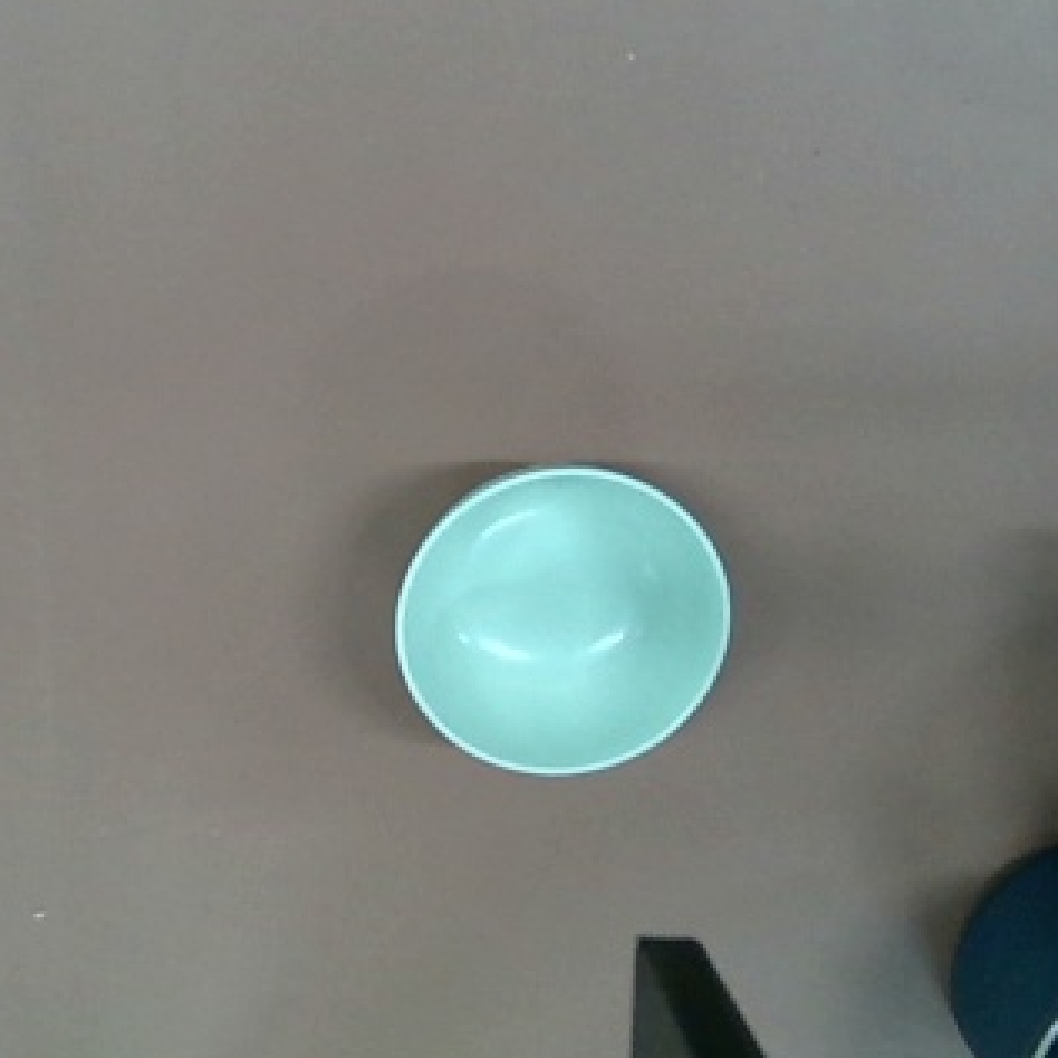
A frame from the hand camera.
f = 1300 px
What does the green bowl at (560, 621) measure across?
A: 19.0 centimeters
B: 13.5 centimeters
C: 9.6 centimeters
B: 13.5 centimeters
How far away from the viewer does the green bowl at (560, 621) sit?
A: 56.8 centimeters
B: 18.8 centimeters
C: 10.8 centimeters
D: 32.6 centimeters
A: 56.8 centimeters
